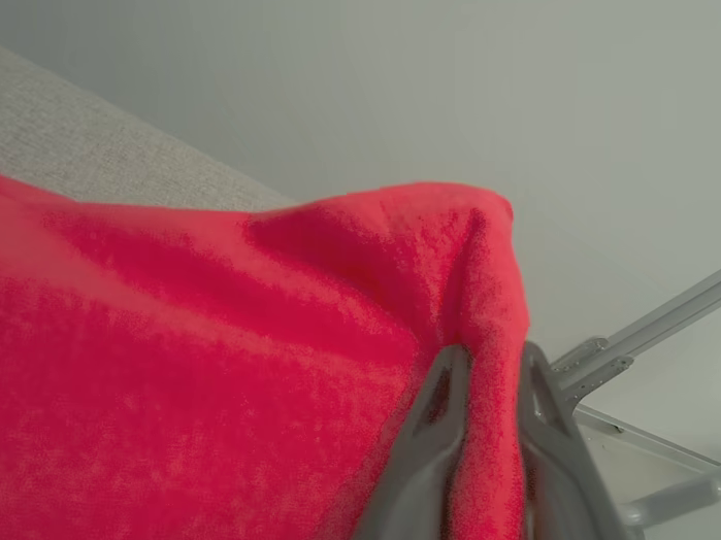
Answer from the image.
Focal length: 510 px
Operator: Tell me how far into the scene the surface at (71, 153) sits, measured from the camera.
Robot: 25.4cm
Operator: Estimate the distance that separates the surface at (652, 86) and the surface at (109, 0).
Robot: 52.0cm
Operator: camera to the surface at (480, 92) distance pls
Robot: 53.2cm
Operator: how far the surface at (596, 105) from the surface at (71, 153)
Robot: 47.8cm
